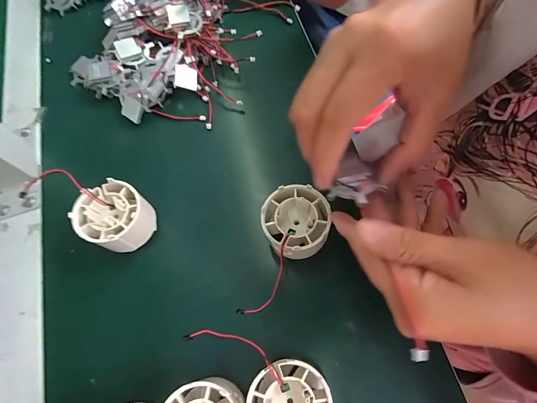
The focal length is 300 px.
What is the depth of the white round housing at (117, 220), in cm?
24.7
